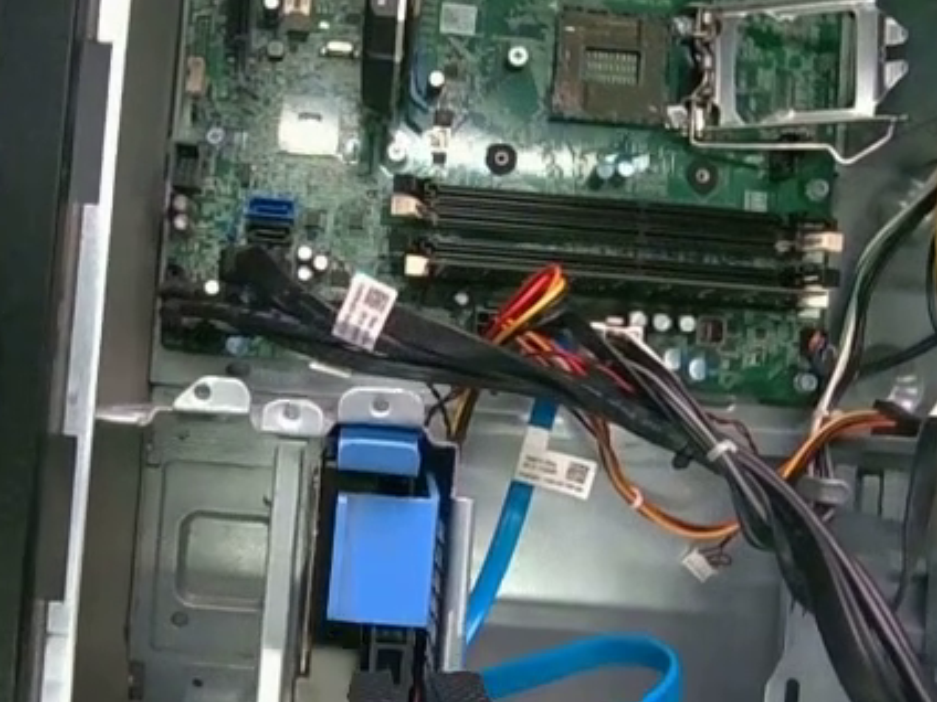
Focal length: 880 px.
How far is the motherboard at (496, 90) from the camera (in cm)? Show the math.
Physical size ≈ 23.8 cm
Opposite edges: (183, 61), (852, 124)
Size in the image = √((852 - 183)² + (124 - 61)²) = 672 px
Distance from the camera = focal length × physical size / size in the image = 880 × 23.8 / 672 = 31.2 cm
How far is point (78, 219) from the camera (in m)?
0.17
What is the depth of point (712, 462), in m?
0.26
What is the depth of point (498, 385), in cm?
26.0
